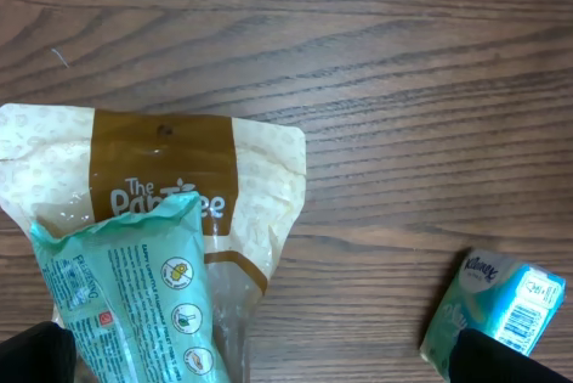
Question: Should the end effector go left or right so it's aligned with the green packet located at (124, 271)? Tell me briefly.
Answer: For the green packet located at (124, 271), it's left.

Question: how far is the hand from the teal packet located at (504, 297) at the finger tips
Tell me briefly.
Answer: About 158 mm from the teal packet located at (504, 297).

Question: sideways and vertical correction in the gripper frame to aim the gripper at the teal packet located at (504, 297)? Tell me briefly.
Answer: Go 122 mm to the right and 54 mm down.

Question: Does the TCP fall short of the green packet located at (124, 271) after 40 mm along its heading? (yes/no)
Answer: Yes

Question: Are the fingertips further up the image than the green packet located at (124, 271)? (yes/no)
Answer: No.

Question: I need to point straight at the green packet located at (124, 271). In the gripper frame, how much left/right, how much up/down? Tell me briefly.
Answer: Shift 53 mm to the left and 21 mm down.

